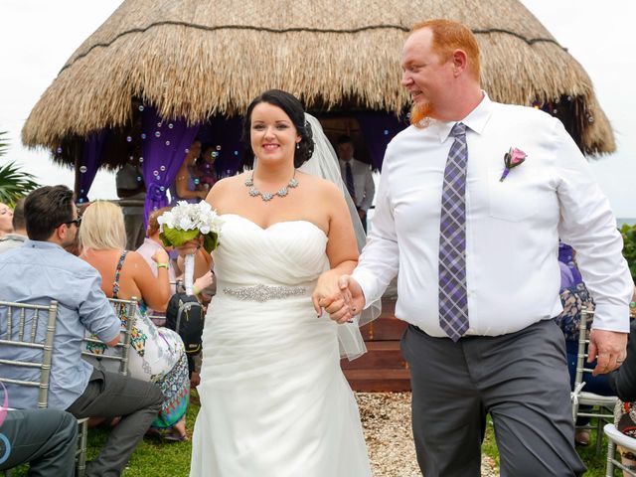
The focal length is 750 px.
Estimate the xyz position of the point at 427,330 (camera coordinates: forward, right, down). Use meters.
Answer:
(2.63, 0.39, 0.32)

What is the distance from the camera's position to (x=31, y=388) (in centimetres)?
353

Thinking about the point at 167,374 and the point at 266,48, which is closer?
the point at 167,374

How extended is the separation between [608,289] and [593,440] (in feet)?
10.7

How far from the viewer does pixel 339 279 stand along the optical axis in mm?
2840

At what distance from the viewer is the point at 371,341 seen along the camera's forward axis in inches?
264

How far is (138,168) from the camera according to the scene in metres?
11.5

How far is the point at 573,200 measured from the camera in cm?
253

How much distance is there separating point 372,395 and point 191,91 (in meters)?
4.14

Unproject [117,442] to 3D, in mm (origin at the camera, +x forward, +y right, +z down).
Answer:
(4070, -1088, 1109)

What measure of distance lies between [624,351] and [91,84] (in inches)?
305

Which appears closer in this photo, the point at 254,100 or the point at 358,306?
the point at 358,306

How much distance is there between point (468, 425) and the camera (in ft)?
8.67

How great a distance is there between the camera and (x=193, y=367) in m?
6.18

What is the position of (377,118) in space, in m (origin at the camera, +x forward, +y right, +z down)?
(11.12, 0.88, -1.78)

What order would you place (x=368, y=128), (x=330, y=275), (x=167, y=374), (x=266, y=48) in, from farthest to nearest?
1. (x=368, y=128)
2. (x=266, y=48)
3. (x=167, y=374)
4. (x=330, y=275)

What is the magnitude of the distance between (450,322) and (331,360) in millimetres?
990

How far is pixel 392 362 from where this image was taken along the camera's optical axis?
656 cm

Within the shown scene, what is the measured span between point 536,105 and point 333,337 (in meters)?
6.76

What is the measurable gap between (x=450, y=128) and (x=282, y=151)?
38.8 inches

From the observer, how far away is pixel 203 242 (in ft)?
11.1

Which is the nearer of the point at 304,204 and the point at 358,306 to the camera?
the point at 358,306

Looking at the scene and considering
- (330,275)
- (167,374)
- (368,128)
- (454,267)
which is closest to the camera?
(454,267)
